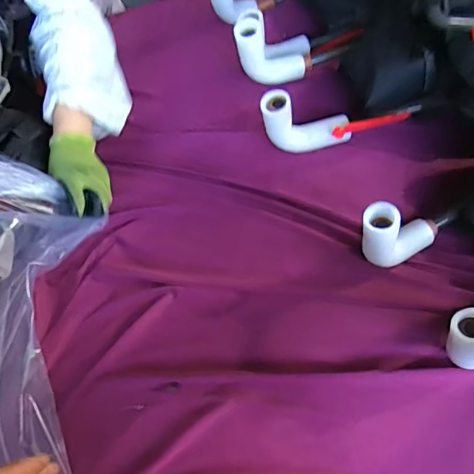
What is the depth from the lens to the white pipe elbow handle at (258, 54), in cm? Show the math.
Edges: (236, 21), (302, 78)
Real size across the view ≈ 16.9 cm
Size in pixels = sqrt((302 - 236)^2 + (78 - 21)^2) = 87 px
Focal length ≈ 470 px
Distance = focal length * real size / size in pixels = 470 * 16.9 / 87 = 91.3 cm
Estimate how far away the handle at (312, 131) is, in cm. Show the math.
Edges: (259, 102), (350, 139)
Real size across the view ≈ 17.7 cm
Size in pixels = sqrt((350 - 259)^2 + (139 - 102)^2) = 98 px
Distance = focal length * real size / size in pixels = 470 * 17.7 / 98 = 84.9 cm
